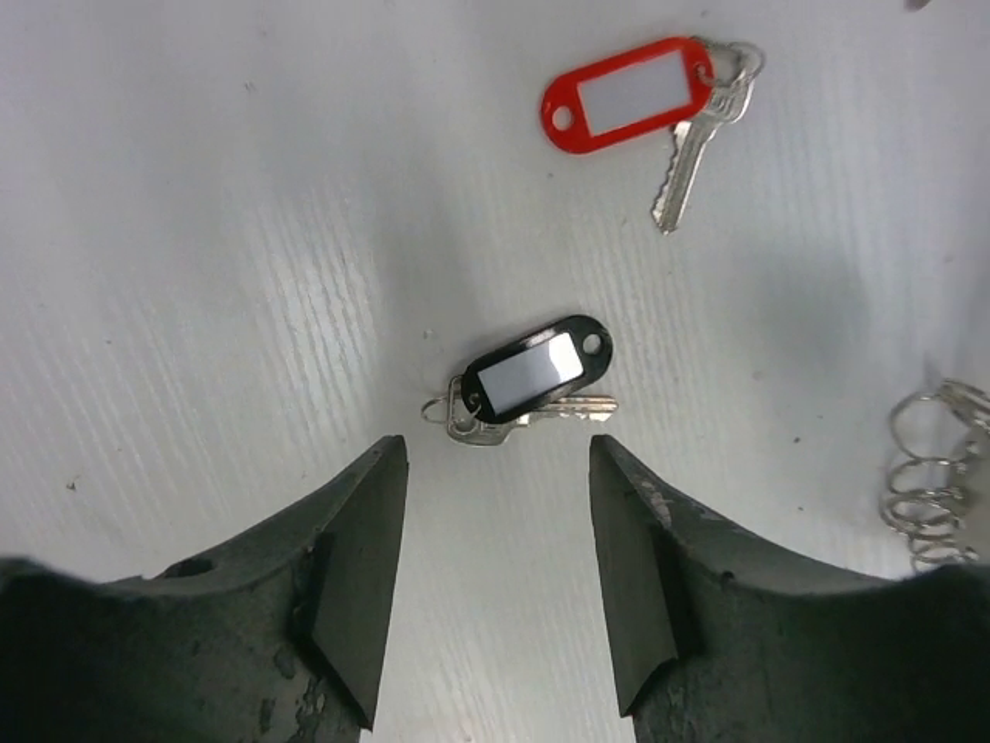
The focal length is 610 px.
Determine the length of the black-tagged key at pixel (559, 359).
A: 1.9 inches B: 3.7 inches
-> A: 1.9 inches
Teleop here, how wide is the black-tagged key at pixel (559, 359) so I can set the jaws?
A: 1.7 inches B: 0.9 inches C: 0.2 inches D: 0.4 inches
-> B: 0.9 inches
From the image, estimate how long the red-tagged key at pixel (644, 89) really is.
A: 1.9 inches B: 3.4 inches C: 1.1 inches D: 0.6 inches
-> A: 1.9 inches
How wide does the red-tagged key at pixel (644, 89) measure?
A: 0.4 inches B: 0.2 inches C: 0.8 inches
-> C: 0.8 inches
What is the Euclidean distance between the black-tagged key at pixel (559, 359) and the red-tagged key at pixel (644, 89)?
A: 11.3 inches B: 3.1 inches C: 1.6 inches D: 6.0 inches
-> B: 3.1 inches
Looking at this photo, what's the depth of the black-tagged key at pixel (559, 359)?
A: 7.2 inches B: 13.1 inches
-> A: 7.2 inches
